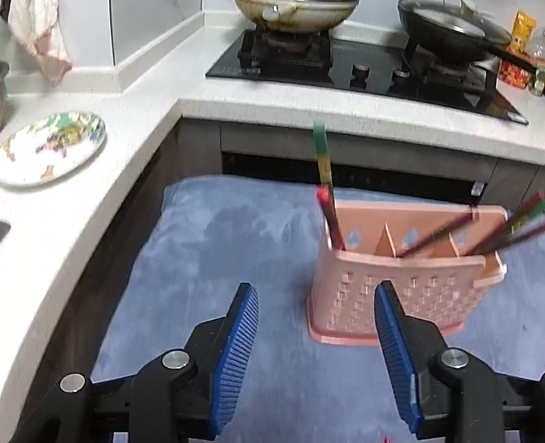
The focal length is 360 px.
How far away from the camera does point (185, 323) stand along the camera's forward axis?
0.378 meters

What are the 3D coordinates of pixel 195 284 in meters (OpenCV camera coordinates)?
(-0.092, 0.075, 0.414)

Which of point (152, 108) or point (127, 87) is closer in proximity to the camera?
point (152, 108)

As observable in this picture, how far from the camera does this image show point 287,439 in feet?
0.957

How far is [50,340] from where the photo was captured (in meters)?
0.340

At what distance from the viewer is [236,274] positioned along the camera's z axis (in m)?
0.429

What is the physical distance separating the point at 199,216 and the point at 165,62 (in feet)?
1.643

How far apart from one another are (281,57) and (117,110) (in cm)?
41.3

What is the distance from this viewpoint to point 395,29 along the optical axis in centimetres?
100.7

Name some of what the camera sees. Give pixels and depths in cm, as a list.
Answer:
- blue cloth (207, 296): 40.4 cm

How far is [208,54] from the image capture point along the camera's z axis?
839mm

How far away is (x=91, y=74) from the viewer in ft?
2.041

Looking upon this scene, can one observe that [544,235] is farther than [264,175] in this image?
No

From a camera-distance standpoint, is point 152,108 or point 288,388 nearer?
point 288,388

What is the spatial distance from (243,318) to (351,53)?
0.967 m

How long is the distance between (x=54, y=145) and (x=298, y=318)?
0.453 m

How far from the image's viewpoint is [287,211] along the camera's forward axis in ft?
1.680

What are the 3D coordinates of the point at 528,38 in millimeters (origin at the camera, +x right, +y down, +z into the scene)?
(866, -623, 890)
